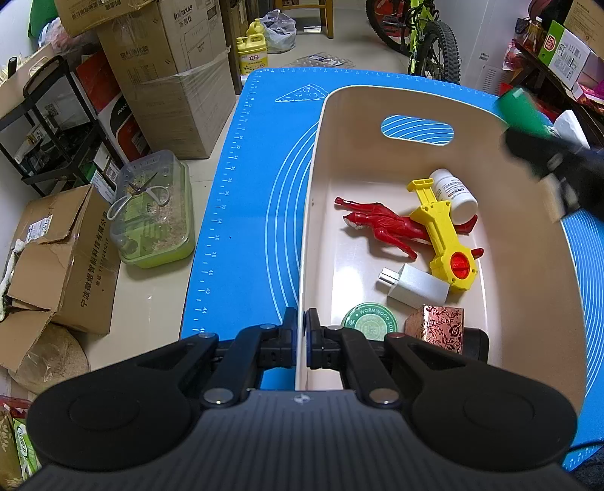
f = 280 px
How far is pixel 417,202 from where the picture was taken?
Roughly 12 in
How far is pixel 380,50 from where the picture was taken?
Roughly 56 in
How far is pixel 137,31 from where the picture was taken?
Roughly 20 in
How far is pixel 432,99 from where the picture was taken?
Roughly 9 in
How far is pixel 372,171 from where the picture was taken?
Roughly 12 in
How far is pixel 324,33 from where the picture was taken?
Roughly 61 in
